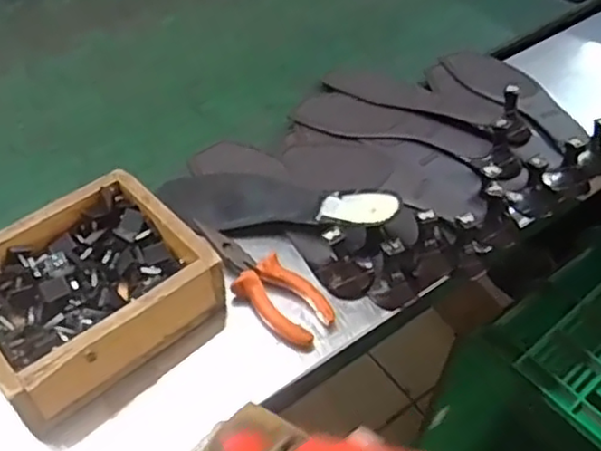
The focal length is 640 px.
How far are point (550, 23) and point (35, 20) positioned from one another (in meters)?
0.72

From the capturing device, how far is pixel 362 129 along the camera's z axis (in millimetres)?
692

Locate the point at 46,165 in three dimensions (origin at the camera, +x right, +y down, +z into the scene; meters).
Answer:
(-0.280, -0.066, 0.703)

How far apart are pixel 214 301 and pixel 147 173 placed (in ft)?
0.69

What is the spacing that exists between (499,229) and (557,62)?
40.9cm

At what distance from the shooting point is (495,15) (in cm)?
90.5

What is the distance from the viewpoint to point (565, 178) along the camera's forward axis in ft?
2.11

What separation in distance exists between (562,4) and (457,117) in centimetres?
35.6

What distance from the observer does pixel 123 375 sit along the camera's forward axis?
493mm

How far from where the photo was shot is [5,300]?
1.677ft

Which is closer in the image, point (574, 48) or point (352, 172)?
point (352, 172)

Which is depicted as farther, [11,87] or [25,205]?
[11,87]

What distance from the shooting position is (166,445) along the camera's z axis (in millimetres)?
515

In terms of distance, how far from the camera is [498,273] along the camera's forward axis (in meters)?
1.20

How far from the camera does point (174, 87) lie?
0.80 metres

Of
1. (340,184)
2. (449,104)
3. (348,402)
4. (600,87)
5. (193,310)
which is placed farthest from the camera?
(348,402)

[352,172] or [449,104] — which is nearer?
[352,172]

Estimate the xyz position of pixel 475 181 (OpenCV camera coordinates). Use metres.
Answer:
(0.173, -0.043, 0.632)

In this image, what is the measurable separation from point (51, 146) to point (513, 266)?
2.704 feet

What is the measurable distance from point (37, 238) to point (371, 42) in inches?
20.08

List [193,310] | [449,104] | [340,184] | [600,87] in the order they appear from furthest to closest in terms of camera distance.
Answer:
1. [600,87]
2. [449,104]
3. [340,184]
4. [193,310]

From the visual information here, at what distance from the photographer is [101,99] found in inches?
30.51

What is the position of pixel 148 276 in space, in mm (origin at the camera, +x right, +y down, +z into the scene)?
(-127, 43, 534)
